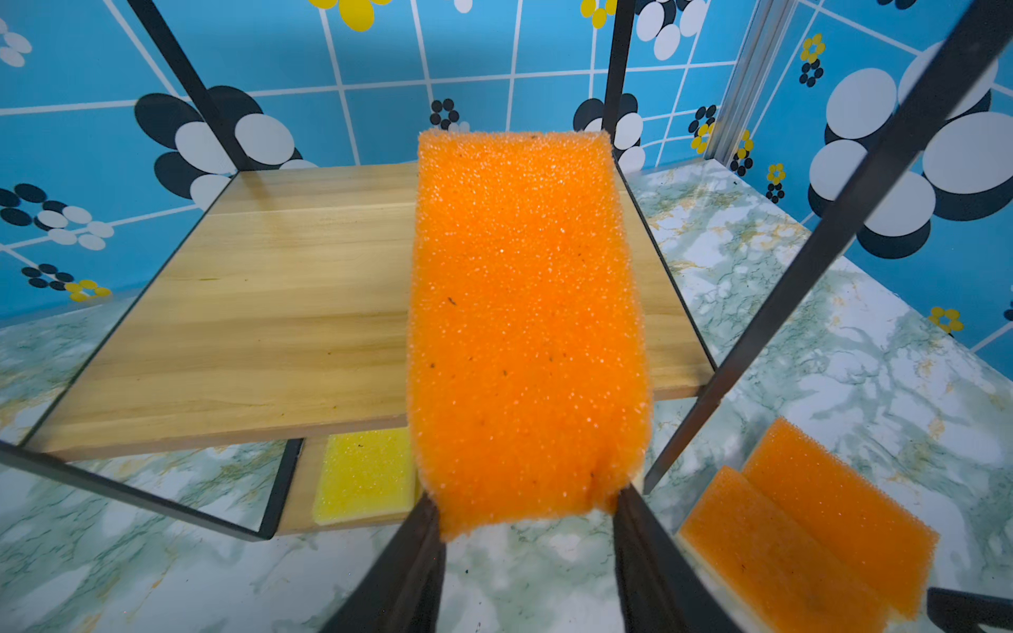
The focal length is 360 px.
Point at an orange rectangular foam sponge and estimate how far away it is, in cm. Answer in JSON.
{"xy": [529, 383], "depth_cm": 9.3}
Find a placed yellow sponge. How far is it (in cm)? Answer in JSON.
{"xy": [367, 473], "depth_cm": 27.0}
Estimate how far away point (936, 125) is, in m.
0.07
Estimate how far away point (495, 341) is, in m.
0.10
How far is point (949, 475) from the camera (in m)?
0.30
